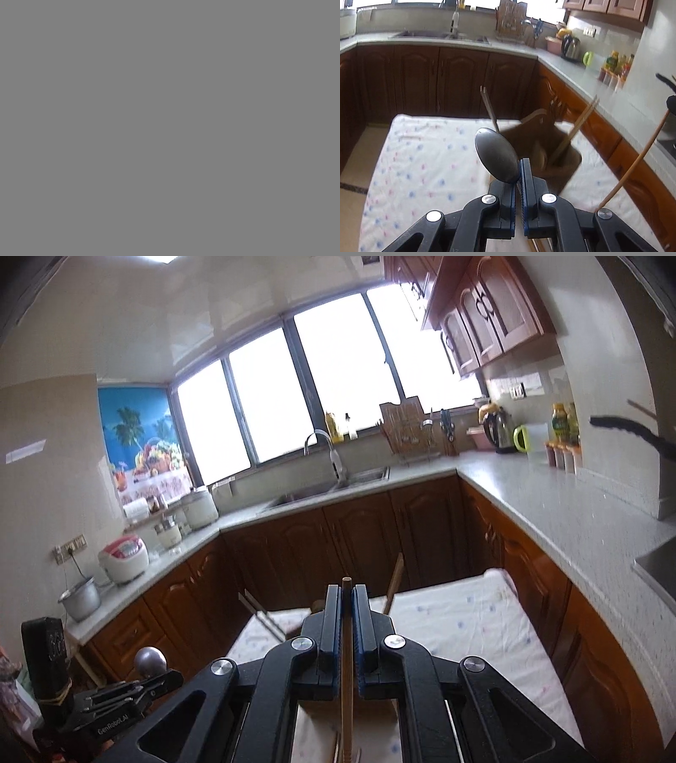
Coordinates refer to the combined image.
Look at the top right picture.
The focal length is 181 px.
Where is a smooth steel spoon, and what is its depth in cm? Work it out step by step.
Pixel: (496, 155)
Edges: (478, 129), (517, 181)
Span in the image = sqrt((517 - 478)**2 + (181 - 129)**2) = 65 px
Actual span ~ 3.7 cm
Depth = focal length * actual span / span in the image = 181 * 3.7 / 65 = 10.3 cm
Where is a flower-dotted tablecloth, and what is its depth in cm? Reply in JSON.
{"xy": [421, 169], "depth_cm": 34.6}
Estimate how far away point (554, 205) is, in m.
0.072
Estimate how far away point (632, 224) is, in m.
0.325
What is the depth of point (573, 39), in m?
1.375
